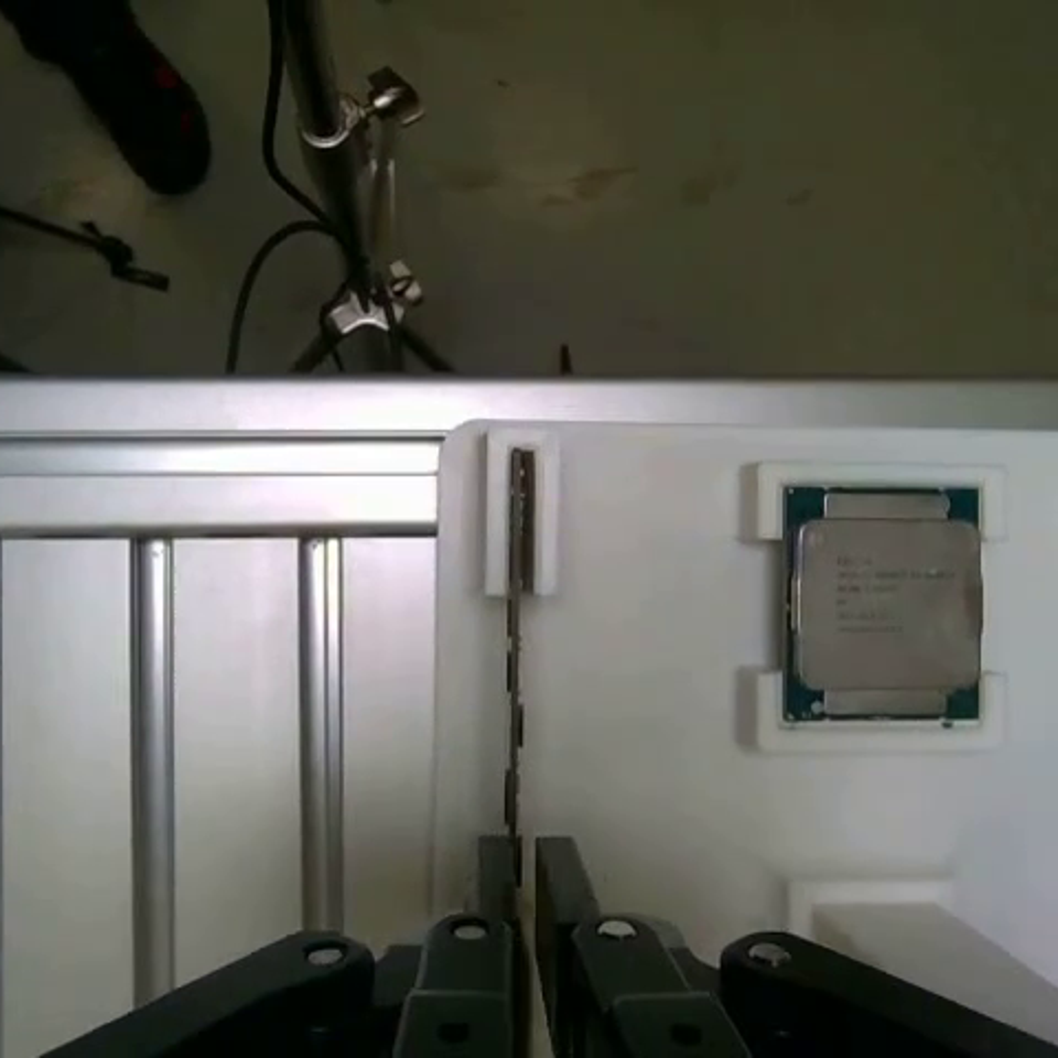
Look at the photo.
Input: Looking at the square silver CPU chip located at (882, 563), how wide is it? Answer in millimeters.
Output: My estimate is 43mm.
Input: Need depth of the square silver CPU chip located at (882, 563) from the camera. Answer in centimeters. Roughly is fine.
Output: 19cm.
